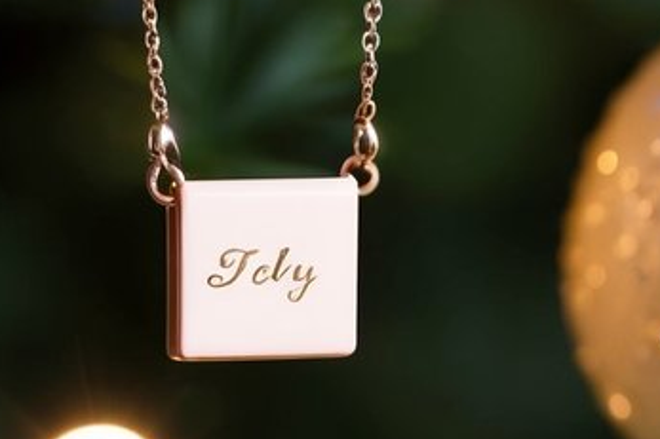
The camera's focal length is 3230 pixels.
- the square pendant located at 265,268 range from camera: 16.7 in
